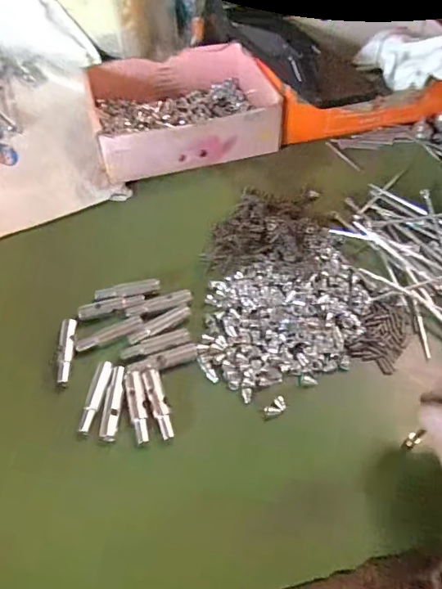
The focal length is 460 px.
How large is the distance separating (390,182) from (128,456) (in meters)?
0.328

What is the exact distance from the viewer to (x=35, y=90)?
1.783ft

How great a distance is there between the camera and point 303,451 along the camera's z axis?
0.305 m

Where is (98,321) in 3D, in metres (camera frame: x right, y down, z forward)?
(-0.094, 0.021, 0.354)

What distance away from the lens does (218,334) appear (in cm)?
34.8

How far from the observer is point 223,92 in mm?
507

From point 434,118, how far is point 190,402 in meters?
0.384

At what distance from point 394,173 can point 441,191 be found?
4.6 cm

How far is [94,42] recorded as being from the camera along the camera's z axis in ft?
1.832

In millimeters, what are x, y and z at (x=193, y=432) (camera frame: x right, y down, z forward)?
(-18, 93, 311)

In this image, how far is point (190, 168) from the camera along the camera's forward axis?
447 millimetres

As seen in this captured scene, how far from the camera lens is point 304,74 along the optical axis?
1.765ft

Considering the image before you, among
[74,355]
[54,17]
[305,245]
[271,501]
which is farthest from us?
[54,17]

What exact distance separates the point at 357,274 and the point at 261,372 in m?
0.117

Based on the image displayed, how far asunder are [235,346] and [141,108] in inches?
12.24

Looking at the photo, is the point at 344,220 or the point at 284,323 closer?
the point at 284,323

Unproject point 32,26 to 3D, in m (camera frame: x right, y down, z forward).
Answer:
(-0.228, -0.323, 0.556)

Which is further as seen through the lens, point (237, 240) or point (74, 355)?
point (237, 240)

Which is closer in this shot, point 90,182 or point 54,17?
point 90,182

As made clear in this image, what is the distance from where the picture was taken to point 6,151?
0.484 metres

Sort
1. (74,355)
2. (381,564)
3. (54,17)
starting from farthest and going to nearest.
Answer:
(54,17), (74,355), (381,564)

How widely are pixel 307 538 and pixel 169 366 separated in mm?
142

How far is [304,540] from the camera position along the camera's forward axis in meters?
0.283
